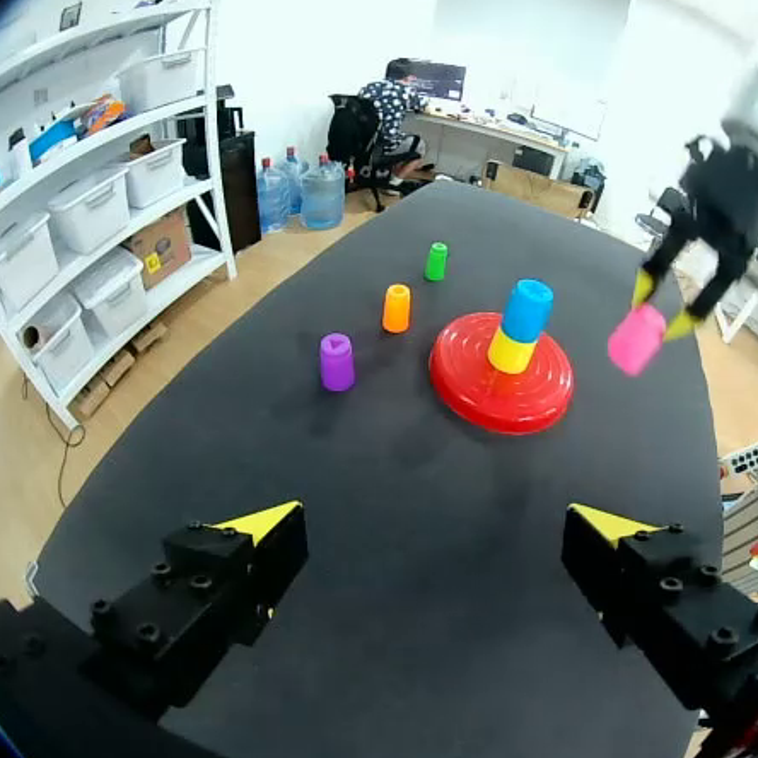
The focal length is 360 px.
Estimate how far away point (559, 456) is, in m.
0.36
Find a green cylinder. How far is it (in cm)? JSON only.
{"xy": [437, 255], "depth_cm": 50.5}
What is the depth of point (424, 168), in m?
2.51
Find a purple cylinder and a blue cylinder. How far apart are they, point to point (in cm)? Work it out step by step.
Purple cylinder: at (335, 354), depth ≈ 34.2 cm
Blue cylinder: at (528, 309), depth ≈ 33.4 cm
Gap in the image plane ≈ 19.2 cm
Depth gap = 34.2 − 33.4 = 0.8 cm
Straight-line distance = √(gap in the image plane² + depth gap²) = √(19.2² + 0.8²) = 19.2 cm
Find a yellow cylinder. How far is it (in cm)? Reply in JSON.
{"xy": [509, 354], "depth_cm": 37.7}
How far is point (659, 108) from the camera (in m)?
1.65
